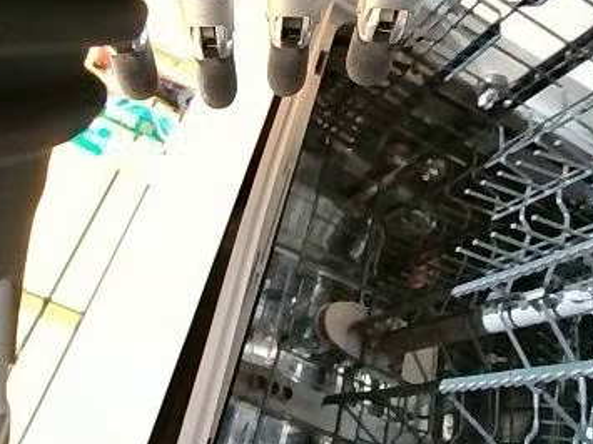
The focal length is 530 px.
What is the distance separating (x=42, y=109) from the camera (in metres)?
0.05

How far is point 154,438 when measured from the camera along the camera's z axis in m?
0.20

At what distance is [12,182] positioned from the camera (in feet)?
0.17

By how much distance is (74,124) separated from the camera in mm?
54

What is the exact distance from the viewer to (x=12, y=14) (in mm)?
43

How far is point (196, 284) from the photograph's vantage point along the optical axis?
0.24 m

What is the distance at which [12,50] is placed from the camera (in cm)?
4.5

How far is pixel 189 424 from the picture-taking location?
21.5cm

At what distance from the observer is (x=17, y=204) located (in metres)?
0.05
